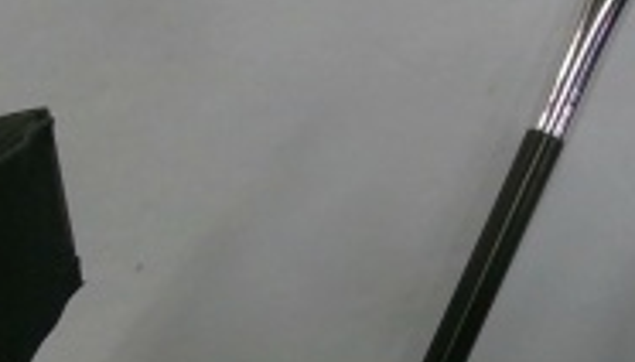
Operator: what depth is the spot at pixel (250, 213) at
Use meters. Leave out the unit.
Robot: 0.146
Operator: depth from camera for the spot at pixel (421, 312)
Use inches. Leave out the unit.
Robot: 5.6
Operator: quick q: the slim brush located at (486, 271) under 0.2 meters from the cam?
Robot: Yes.
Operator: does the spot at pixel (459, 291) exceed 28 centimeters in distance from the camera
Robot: No.
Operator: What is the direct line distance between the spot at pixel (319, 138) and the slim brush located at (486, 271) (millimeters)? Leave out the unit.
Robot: 42
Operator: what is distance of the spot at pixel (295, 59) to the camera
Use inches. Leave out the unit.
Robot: 5.9
